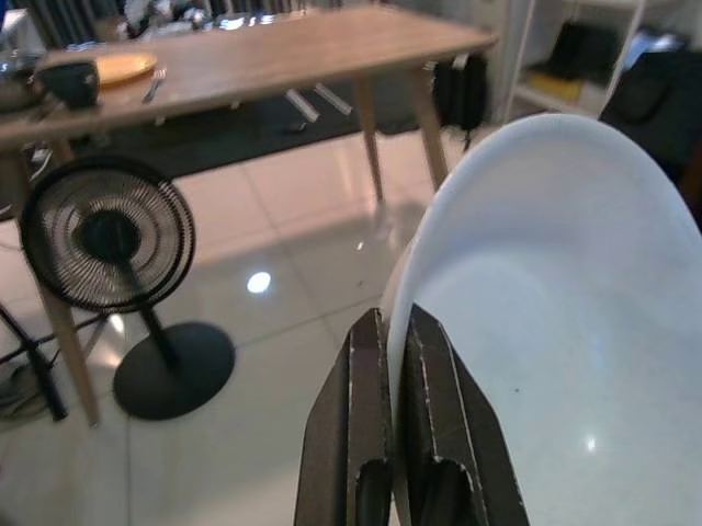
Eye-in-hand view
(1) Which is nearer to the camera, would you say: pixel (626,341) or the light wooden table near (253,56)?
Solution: Pretty sure it's pixel (626,341).
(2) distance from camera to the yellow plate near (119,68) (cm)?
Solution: 85.5 centimetres or so.
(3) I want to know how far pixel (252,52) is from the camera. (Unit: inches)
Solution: Roughly 38.1 inches from the viewpoint.
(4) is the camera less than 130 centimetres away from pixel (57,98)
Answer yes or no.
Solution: yes
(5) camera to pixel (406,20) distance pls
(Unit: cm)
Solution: Estimated at 108.1 centimetres.
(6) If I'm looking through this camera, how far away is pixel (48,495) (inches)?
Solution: It's roughly 36.4 inches from the lens.
